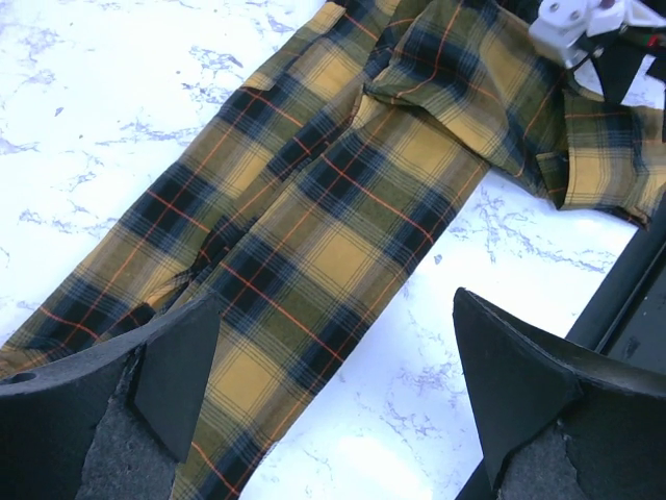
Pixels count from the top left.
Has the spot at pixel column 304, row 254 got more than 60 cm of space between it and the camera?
No

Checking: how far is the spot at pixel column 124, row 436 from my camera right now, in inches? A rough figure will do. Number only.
3

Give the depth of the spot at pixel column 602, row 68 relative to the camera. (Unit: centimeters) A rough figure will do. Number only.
37

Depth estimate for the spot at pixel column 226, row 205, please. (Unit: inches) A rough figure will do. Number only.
15

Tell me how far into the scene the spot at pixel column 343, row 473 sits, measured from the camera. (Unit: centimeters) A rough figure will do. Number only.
35

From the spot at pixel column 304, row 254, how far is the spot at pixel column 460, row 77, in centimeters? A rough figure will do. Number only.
22

